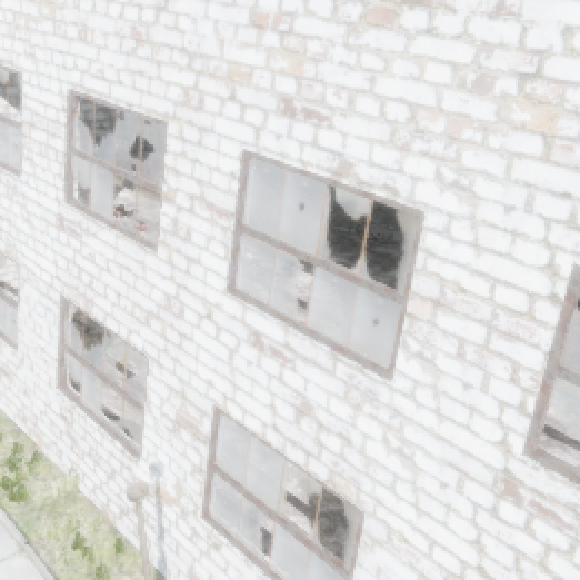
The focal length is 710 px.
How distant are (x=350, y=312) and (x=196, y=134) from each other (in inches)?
178

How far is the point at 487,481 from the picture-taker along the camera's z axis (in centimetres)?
803

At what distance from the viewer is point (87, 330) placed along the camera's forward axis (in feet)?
61.4

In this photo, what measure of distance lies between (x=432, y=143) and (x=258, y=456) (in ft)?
32.7

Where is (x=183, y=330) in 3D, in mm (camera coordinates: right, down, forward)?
(-1691, 569, 11147)

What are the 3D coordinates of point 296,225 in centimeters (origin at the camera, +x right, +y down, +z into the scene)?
(12, -160, 1680)

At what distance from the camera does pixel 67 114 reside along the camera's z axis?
12.2m

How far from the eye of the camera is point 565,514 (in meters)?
7.51

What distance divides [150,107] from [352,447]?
571 centimetres

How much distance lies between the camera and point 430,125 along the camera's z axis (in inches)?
294

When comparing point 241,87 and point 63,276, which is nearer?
point 241,87

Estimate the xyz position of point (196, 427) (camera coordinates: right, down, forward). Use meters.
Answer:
(-1.50, 2.10, 11.44)

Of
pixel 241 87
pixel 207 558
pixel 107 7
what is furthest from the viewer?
pixel 207 558

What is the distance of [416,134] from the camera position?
7.59 meters

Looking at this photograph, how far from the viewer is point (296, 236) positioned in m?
16.1

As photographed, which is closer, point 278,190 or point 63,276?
point 63,276

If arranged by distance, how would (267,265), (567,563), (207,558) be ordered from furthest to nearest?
(267,265)
(207,558)
(567,563)

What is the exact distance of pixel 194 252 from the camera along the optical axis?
10.6m

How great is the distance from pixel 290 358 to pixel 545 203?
4103mm

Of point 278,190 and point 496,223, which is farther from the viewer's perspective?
point 278,190

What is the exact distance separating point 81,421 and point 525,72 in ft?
35.1

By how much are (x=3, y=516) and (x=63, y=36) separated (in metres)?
8.84

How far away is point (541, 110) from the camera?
6.65 meters
